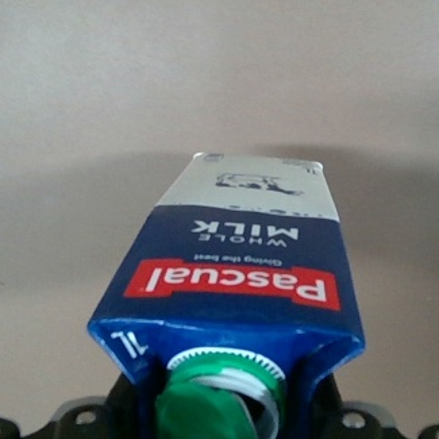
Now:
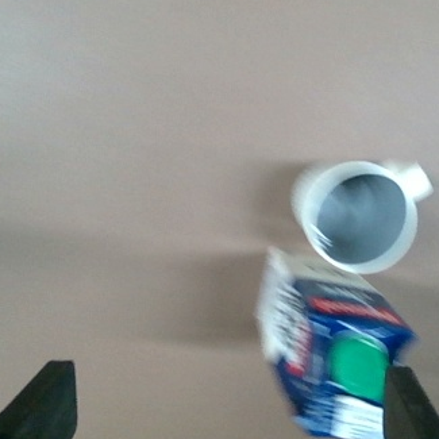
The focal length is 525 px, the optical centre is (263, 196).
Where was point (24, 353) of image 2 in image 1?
[402, 392]
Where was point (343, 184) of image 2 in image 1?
out of view
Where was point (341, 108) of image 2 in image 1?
out of view
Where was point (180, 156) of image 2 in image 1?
out of view
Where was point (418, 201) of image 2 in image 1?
out of view
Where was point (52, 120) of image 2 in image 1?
[408, 140]
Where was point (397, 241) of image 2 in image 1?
out of view
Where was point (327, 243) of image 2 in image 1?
out of view
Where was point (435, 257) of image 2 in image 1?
out of view
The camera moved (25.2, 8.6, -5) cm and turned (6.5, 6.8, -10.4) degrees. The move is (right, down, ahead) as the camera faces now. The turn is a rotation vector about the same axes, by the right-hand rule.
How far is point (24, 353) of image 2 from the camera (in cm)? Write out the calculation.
In image 1: (402, 392)
Lens distortion: small
Without the rotation = (402, 392) rotated by (-6.5, -6.8, 10.4) degrees = (299, 475)
Parallax in x = 299 - 24 = 275 px
Pixels from centre = 299 - 263 = 36 px
Depth = (focal length * move right - pixels from centre * move ahead) / parallax = (525 * 25.2 - 36 * (-5)) / 275 = (13230 - (-180)) / 275 = 13410 / 275 = 48.8 cm
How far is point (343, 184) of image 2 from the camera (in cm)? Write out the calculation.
In image 1: out of view, so can't triangulate
Depth ≈ 48.8 cm
